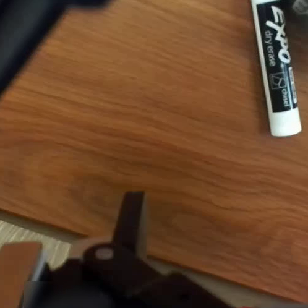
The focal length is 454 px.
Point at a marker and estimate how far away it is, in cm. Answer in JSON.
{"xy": [271, 37], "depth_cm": 26.6}
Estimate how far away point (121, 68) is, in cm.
28.7
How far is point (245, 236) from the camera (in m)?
0.318
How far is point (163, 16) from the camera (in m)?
0.279
